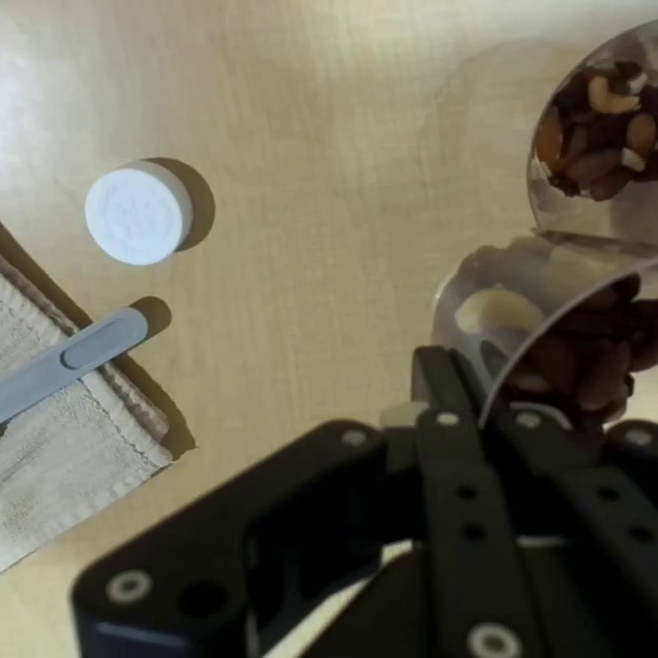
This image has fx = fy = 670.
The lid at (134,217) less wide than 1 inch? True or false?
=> False.
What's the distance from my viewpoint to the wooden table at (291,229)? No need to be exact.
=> About 12 inches.
